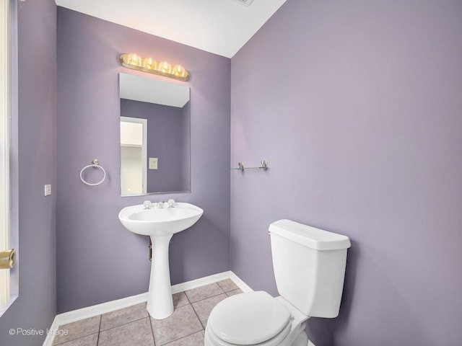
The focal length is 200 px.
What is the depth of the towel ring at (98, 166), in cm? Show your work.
Endpoints: (82, 182), (102, 166)
Actual size ≈ 20.9 cm
Apparent size = √((102 − 82)² + (182 − 166)²) = 26 px
Distance = focal length × actual size / apparent size = 200 × 20.9 / 26 = 160.8 cm
